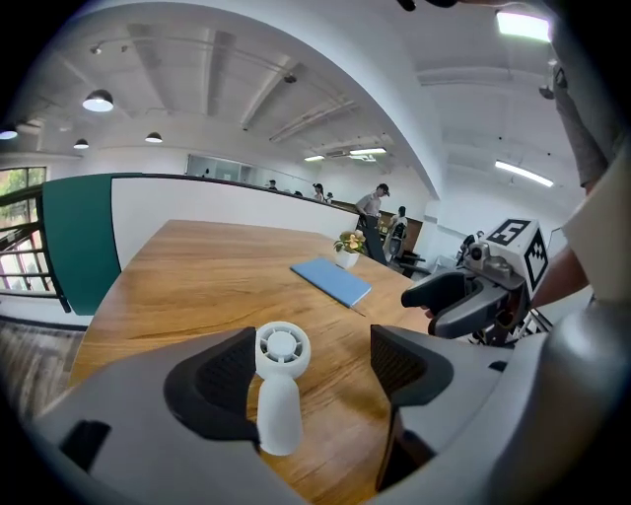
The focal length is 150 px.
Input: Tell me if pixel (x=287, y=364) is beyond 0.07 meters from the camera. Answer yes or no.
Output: yes
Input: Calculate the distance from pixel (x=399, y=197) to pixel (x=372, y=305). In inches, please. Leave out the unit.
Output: 196.2
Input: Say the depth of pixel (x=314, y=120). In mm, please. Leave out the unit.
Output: 3334
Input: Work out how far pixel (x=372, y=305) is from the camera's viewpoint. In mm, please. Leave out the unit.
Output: 366
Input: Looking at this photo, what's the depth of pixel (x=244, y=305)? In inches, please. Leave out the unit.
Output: 9.9
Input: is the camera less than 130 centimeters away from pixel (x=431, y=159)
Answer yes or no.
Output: no
